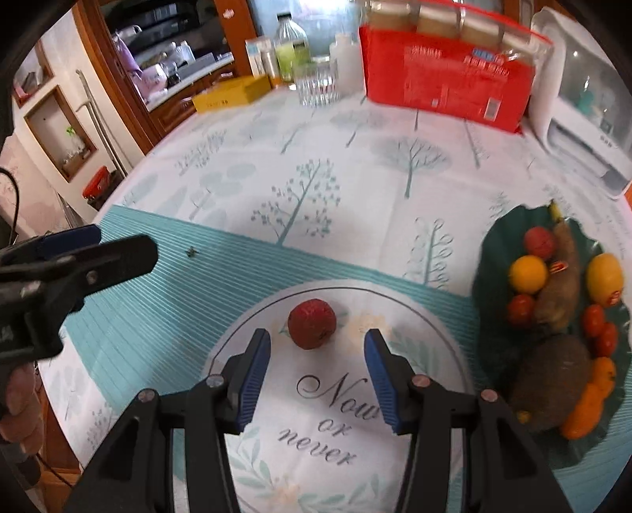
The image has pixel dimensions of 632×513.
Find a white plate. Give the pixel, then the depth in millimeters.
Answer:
[435, 336], 152 millimeters

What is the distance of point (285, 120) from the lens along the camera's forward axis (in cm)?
33.7

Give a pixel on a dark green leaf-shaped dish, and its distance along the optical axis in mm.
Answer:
[494,245], 151 mm

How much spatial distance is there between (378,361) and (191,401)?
0.075 metres

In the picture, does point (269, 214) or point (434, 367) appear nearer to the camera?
point (434, 367)

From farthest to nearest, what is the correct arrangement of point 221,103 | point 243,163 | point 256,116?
point 221,103
point 256,116
point 243,163

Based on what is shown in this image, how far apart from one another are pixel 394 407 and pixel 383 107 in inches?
16.42

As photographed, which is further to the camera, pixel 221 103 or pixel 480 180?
pixel 221 103

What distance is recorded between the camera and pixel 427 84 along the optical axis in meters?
0.256

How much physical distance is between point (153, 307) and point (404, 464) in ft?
0.833

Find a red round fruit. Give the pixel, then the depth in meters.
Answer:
(312,324), 0.144 meters

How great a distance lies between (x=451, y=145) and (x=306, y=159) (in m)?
0.196

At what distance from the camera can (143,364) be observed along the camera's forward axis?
0.172 meters

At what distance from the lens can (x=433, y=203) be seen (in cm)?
20.9

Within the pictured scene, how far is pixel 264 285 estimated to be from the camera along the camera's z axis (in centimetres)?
19.3

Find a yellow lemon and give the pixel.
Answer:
(604, 280)

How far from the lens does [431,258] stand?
0.595 feet

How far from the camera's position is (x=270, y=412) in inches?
5.65

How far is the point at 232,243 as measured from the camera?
221 millimetres

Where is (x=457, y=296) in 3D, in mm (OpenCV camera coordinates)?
(108, 19, 163)

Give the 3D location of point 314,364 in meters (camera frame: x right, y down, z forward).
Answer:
(-0.002, 0.064, 0.157)
